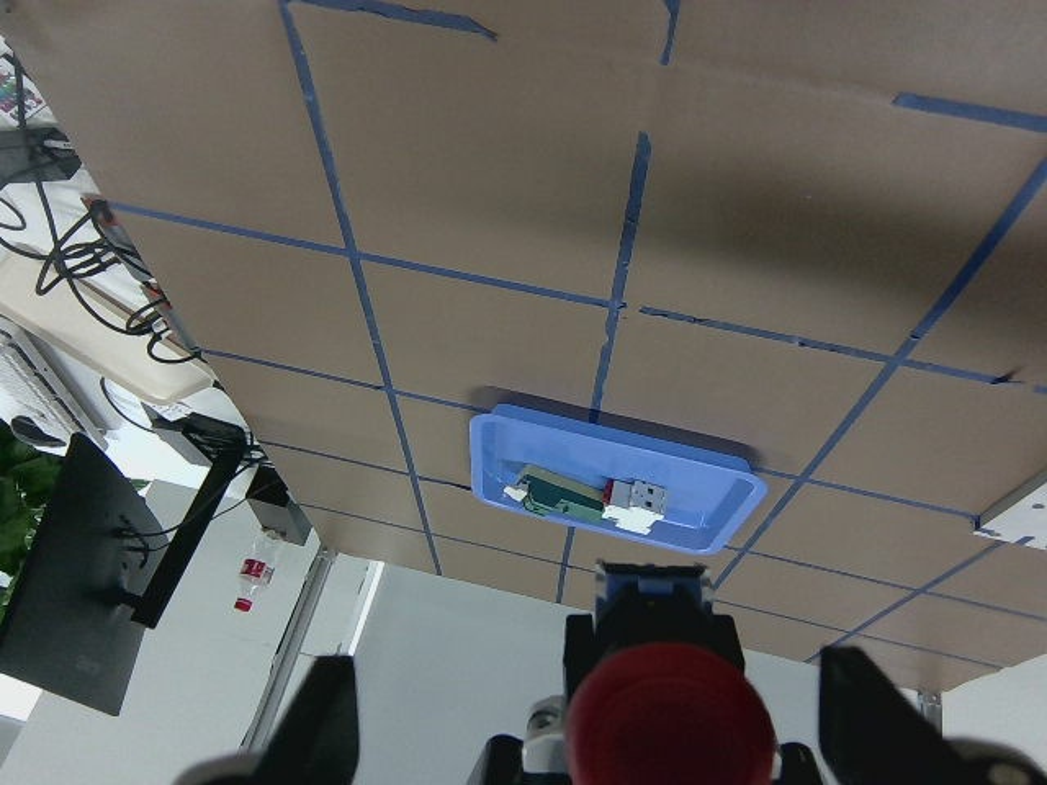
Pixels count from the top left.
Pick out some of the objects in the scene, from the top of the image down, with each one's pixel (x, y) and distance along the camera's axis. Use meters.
- white keyboard: [30, 388], 1.292 m
- blue plastic tray: [710, 493], 0.918 m
- plastic bottle: [256, 573], 1.628 m
- black computer monitor: [67, 630], 1.082 m

